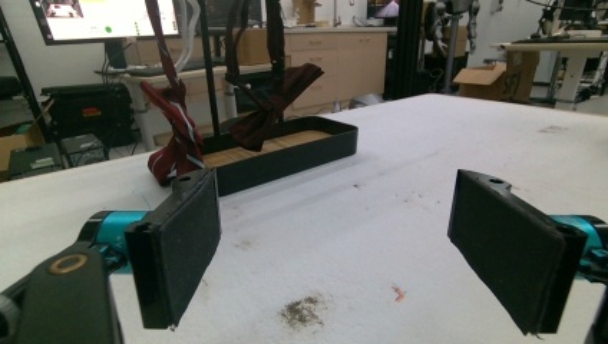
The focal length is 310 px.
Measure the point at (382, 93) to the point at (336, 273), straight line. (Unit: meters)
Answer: 3.681 m
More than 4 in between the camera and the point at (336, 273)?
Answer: yes
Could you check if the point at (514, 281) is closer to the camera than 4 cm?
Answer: no
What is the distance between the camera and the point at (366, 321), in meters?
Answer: 0.156 m
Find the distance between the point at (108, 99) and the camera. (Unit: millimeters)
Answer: 2317 mm
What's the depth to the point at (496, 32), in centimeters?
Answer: 354.4 cm
